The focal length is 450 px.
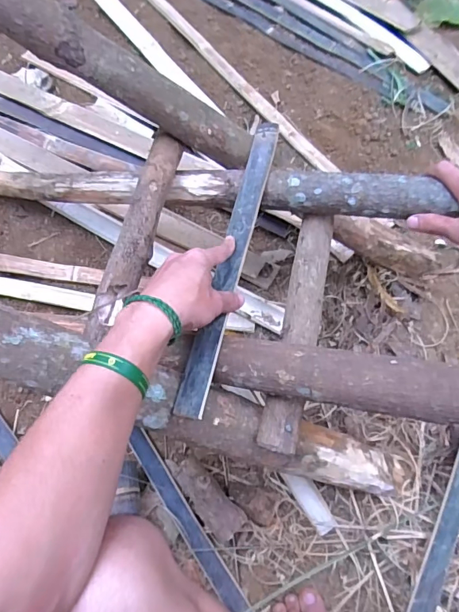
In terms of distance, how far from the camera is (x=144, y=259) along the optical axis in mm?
538

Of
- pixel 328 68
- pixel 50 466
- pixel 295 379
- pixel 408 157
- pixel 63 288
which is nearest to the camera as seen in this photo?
pixel 50 466

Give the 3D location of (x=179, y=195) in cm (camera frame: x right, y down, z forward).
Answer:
(-7.1, -15.6, 63.3)

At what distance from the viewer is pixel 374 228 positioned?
2.304ft

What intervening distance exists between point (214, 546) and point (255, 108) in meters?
0.824

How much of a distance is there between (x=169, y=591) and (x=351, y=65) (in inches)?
40.30

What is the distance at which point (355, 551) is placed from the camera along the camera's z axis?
2.009 ft

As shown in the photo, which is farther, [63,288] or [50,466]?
[63,288]

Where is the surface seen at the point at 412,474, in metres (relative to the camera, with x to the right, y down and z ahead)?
(0.261, 0.240, 0.639)

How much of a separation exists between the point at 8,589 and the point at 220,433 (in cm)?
26.1

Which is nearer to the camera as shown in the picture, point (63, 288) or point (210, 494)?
point (210, 494)

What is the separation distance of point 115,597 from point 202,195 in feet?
1.572

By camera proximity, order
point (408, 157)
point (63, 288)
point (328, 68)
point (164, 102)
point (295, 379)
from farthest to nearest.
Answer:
point (328, 68) > point (408, 157) > point (63, 288) > point (164, 102) > point (295, 379)

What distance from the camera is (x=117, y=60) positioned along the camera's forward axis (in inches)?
21.16

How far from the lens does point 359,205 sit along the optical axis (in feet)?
1.782

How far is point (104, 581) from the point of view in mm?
282

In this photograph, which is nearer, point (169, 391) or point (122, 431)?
point (122, 431)

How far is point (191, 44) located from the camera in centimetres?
103.6

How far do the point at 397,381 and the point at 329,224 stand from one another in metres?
0.269

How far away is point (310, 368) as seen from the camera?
429mm

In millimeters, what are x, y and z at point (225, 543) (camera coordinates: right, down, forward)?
(-5, 333, 628)

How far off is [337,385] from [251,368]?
0.287ft

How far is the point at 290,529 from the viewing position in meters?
0.617
